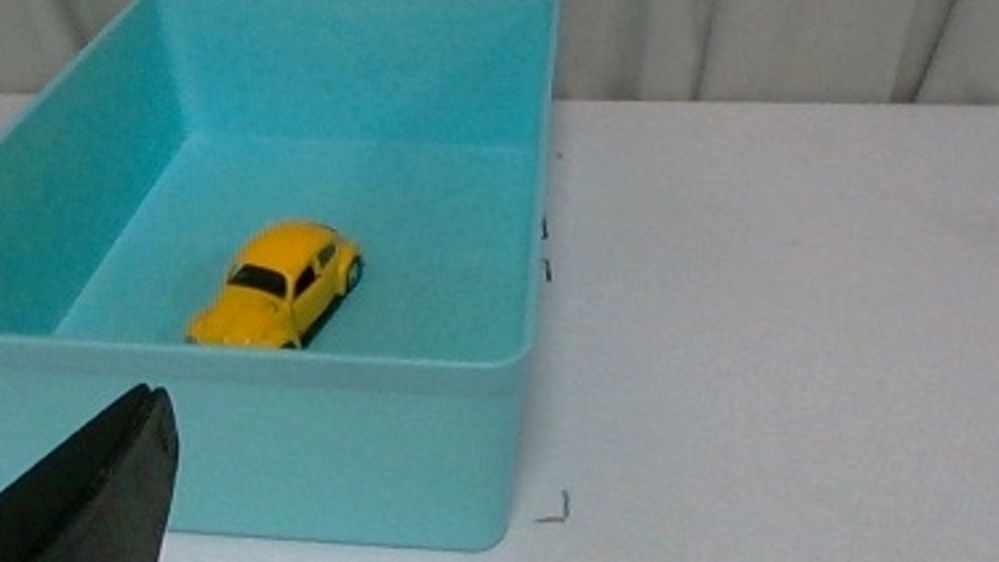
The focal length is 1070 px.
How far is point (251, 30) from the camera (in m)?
0.606
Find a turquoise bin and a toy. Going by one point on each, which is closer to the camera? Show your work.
Turquoise bin: pixel (235, 107), depth ≈ 63.5 cm
Toy: pixel (294, 273), depth ≈ 46.5 cm
Compare the depths: 46.5 < 63.5
Closer to the camera: toy
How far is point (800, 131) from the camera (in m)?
0.698
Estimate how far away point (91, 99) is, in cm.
52.7
